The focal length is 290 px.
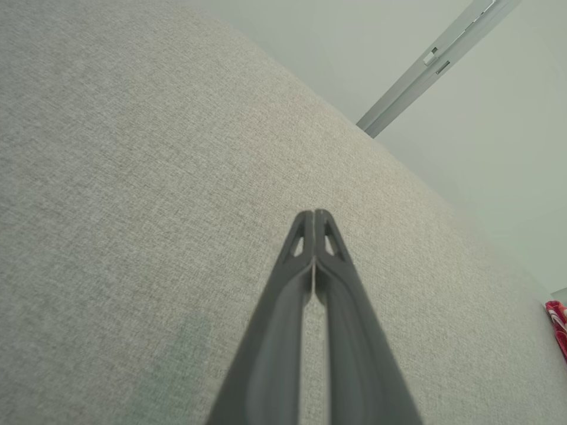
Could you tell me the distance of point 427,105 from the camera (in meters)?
0.685

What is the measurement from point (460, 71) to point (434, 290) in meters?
0.592

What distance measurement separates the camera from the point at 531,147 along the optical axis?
2.249ft

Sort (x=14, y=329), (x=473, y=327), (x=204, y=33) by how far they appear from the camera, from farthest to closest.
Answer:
(x=204, y=33) > (x=473, y=327) > (x=14, y=329)

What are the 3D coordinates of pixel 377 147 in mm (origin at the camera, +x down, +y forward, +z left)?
(-100, 423, -142)

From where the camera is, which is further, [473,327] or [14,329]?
[473,327]

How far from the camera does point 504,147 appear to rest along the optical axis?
2.306ft

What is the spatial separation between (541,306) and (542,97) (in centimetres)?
49.0

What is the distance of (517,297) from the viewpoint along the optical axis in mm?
395

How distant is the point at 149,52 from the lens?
23.7 centimetres

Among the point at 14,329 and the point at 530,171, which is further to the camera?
the point at 530,171

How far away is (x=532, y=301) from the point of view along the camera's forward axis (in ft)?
1.407

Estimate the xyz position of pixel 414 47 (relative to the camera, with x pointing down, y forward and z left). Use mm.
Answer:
(-369, 601, -293)

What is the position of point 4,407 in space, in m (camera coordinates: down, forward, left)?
(0.069, 0.104, 0.099)

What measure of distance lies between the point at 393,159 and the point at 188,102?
320 mm

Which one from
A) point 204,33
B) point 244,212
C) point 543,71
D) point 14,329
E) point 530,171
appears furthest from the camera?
point 530,171

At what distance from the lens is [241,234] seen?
189 mm

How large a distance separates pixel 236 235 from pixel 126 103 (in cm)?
11.6

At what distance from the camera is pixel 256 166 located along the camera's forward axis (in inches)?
9.02

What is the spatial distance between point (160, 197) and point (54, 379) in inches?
3.75

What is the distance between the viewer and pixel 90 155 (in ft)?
0.536

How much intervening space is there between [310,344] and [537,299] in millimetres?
513

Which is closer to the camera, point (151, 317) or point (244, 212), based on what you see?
point (151, 317)
